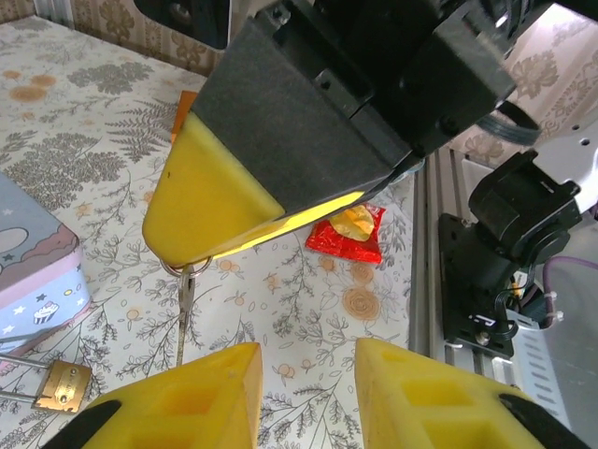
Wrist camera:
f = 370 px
**Turn the image a quarter turn anticlockwise: which of the padlock at (61, 392) or the red packet at (324, 238) is then nearer the left-hand edge?**
The red packet.

**Sweeping your eyes across the image from left to right, which do you reach first, the padlock at (61, 392) or the red packet at (324, 238)?**
The padlock.

**A person facing the same way as the camera: which side of the red packet at (324, 238) is the padlock at (61, 392) on for them, right or left?**
Left.

**Rebuilding this photo as paper cutout layers, should the padlock at (61, 392) be placed in front of the red packet at (324, 238)?**
Yes.

**Suppose the red packet at (324, 238) and the padlock at (61, 392) were aligned directly in front of the lens, one behind the other. Which would hide the other, the red packet at (324, 238) or the padlock at (61, 392)?**
The padlock.

